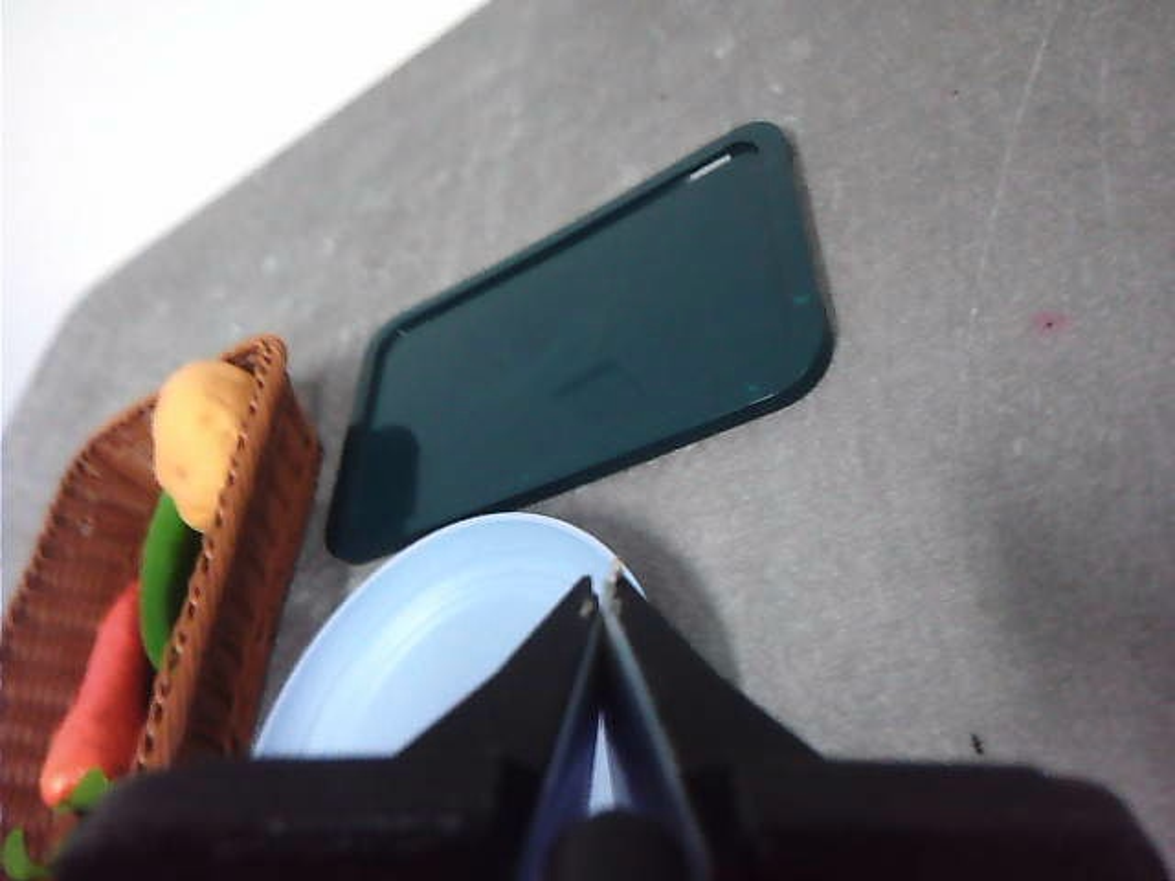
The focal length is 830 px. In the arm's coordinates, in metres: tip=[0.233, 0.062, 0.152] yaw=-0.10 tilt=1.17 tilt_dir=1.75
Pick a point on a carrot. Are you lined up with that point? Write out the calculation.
Carrot: pixel (101, 705)
Spot straight below the gripper: (899, 862)
Error right in the picture ≈ -0.347 m
Error up in the picture ≈ 0.103 m
Picture right, in the arm's axes = (cos(yaw), sin(yaw)) = (cos(-0.10), sin(-0.10)) = (0.995, -0.100)
Picture up, in the arm's axes = (-sin(yaw), cos(yaw)) = (0.100, 0.995)
Move = error right × picture right + error up × picture up = -0.347 × (0.995, -0.100) + 0.103 × (0.100, 0.995) = (-0.335, 0.137) m
New position = tip + move = (0.233, 0.062) + (-0.335, 0.137) = (-0.102, 0.199) m
Distance to move = √((-0.335)² + 0.137²) = 0.362 m
Lined up (within 0.02 m)? 0.362 ≥ 0.02, so no
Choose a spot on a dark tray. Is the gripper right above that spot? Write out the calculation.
Dark tray: pixel (588, 358)
Spot straight below the gripper: (899, 862)
Error right in the picture ≈ -0.085 m
Error up in the picture ≈ 0.214 m
Picture right, in the arm's axes = (cos(yaw), sin(yaw)) = (cos(-0.10), sin(-0.10)) = (0.995, -0.100)
Picture up, in the arm's axes = (-sin(yaw), cos(yaw)) = (0.100, 0.995)
Move = error right × picture right + error up × picture up = -0.085 × (0.995, -0.100) + 0.214 × (0.100, 0.995) = (-0.063, 0.221) m
New position = tip + move = (0.233, 0.062) + (-0.063, 0.221) = (0.170, 0.283) m
Distance to move = √((-0.063)² + 0.221²) = 0.230 m
Lined up (within 0.02 m)? 0.230 ≥ 0.02, so no
